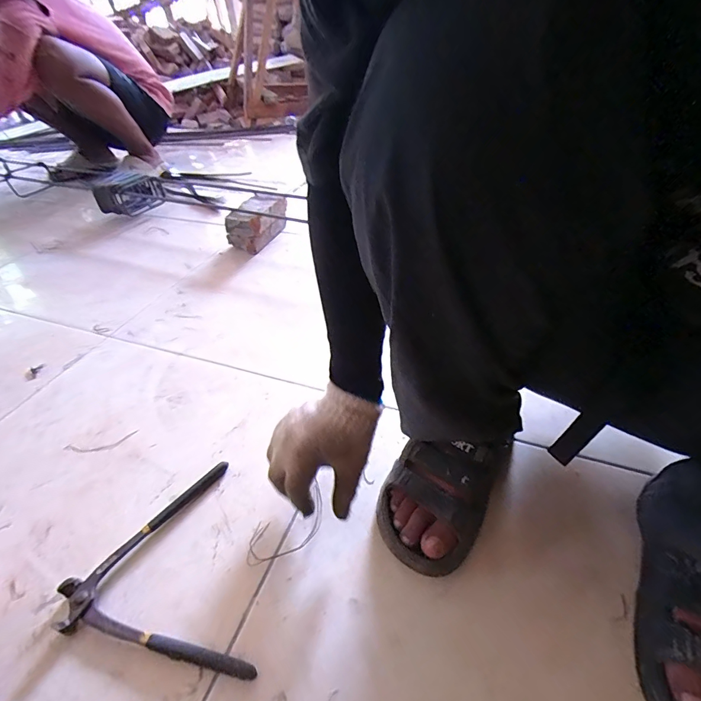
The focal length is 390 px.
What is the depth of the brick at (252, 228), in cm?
100.8
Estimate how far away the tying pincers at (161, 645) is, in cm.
41.3
